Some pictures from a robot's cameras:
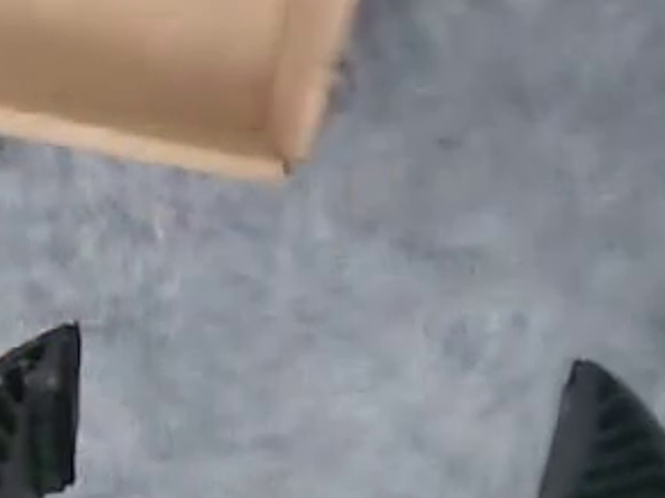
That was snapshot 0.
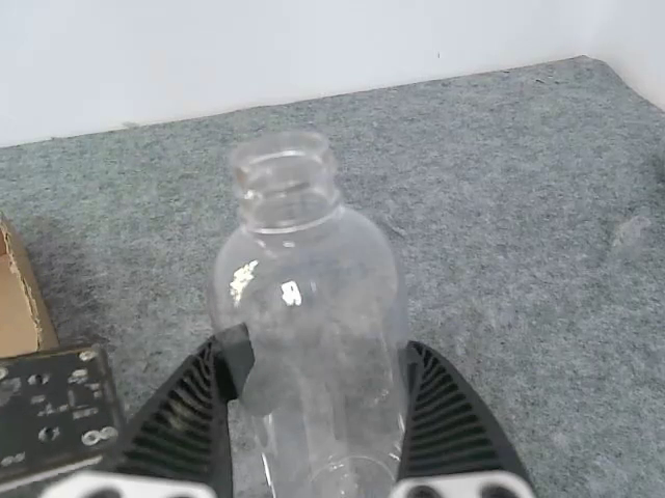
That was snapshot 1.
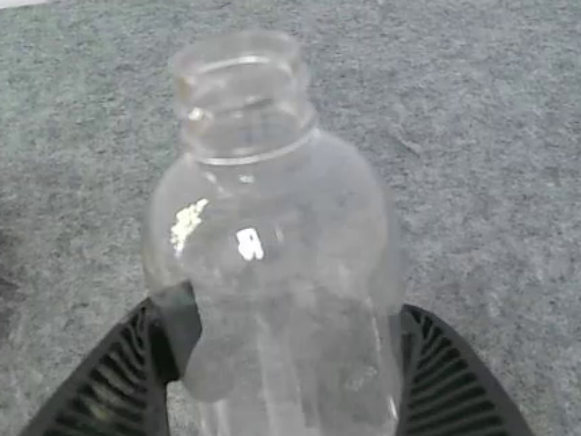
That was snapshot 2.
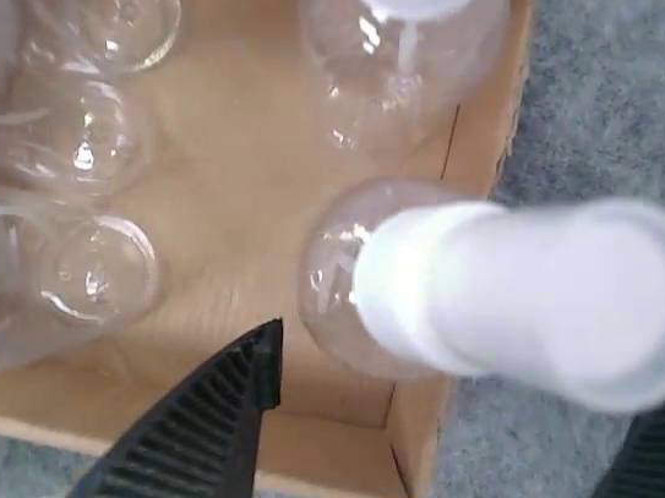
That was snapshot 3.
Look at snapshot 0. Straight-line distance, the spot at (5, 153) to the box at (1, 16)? 3.1 cm
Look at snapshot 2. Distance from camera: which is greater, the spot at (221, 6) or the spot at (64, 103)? the spot at (221, 6)
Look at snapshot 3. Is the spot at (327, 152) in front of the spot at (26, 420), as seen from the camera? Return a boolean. false
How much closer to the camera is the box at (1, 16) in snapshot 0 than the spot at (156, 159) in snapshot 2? 12.0 cm
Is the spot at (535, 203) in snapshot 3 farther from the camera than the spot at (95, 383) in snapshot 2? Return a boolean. true
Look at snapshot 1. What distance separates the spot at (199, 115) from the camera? 48.7 cm
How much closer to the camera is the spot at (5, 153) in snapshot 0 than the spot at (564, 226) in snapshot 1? 14.1 cm
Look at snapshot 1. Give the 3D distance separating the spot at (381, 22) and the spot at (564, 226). 27.8 cm
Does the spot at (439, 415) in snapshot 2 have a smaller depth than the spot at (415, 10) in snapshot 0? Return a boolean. true
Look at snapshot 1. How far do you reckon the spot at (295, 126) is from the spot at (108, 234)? 20.6 cm
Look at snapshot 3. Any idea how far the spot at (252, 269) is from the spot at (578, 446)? 13.1 cm
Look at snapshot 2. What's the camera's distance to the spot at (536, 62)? 39.4 cm
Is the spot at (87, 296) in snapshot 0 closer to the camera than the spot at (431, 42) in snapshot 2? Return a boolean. true
